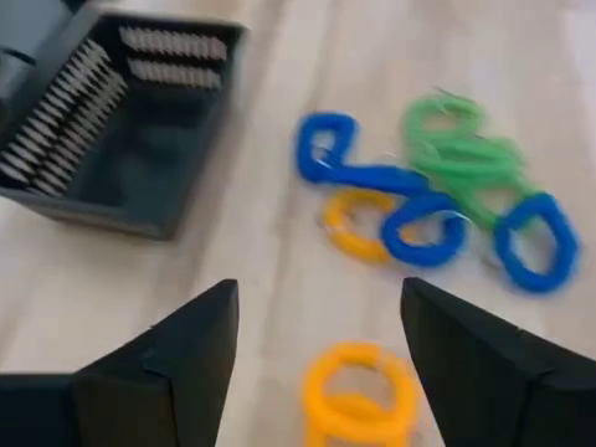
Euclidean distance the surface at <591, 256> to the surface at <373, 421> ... 159 mm
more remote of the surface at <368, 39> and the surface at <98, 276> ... the surface at <368, 39>
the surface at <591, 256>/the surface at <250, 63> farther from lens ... the surface at <250, 63>
